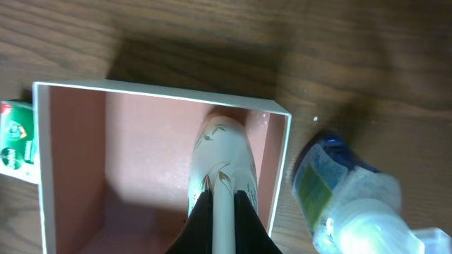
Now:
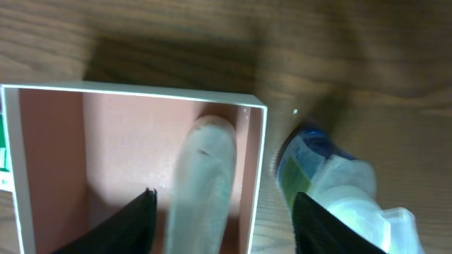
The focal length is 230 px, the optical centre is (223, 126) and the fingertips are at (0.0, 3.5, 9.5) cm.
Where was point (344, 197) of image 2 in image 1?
[368, 211]
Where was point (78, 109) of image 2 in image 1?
[101, 107]
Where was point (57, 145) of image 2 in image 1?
[80, 142]
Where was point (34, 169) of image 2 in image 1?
[58, 164]
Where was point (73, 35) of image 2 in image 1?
[100, 35]
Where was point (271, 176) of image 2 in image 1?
[288, 183]
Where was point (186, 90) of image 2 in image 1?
[207, 93]
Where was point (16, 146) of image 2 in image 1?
[44, 141]
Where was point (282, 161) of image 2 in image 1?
[300, 168]
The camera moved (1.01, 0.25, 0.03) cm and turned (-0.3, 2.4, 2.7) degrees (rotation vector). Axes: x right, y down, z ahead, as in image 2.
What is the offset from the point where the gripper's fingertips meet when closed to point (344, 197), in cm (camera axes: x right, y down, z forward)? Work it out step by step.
Same point in image 1: (368, 211)
Lens distortion: small, but the parallax is too slight for a reliable depth
Estimated depth: about 14.9 cm
Right of the camera = (x - centre x) * depth / focal length = (344 - 223) * 14.9 / 230 = 7.8 cm
Down from the camera = (y - centre y) * depth / focal length = (197 - 126) * 14.9 / 230 = 4.6 cm
Offset = (right, down, depth) - fingertips = (7.8, 4.6, 14.9) - (0.0, 3.5, 9.5) = (7.8, 1.1, 5.4) cm
Between the fingers? no
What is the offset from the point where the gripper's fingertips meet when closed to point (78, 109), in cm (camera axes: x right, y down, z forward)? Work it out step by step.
Same point in image 1: (101, 107)
Lens distortion: small
Without the rotation = (101, 107) rotated by (0.3, -2.4, -2.7) degrees = (88, 111)
Parallax in x = 88 - 78 = 10 px
Pixels from centre = 88 - 223 = -135 px
Depth = (focal length * move right - pixels from centre * move ahead) / parallax = (230 * 1.01 - (-135) * 0.03) / 10 = (232.3 - (-4.05)) / 10 = 236.35 / 10 = 23.6 cm
Right of the camera: about -15.1 cm
Down from the camera: about -1.8 cm
Offset = (right, down, depth) - fingertips = (-15.1, -1.8, 23.6) - (0.0, 3.5, 9.5) = (-15.1, -5.3, 14.1) cm
Between the fingers? no
